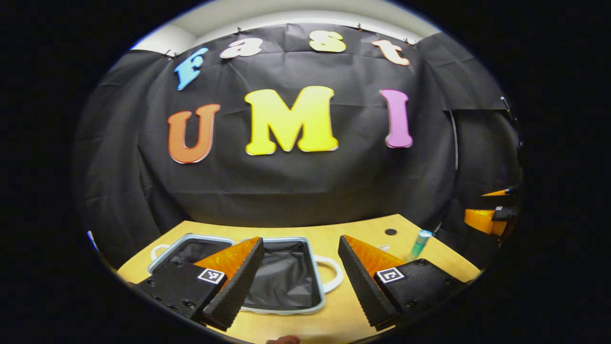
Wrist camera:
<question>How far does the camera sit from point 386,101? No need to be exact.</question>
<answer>48 cm</answer>
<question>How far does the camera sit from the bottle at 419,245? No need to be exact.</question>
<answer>26 cm</answer>
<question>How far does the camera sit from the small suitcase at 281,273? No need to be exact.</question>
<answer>30 cm</answer>
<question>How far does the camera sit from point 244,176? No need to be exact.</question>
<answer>52 cm</answer>
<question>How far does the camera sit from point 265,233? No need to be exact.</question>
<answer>53 cm</answer>
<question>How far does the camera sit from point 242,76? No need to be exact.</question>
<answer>46 cm</answer>
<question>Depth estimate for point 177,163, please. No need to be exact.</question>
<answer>50 cm</answer>
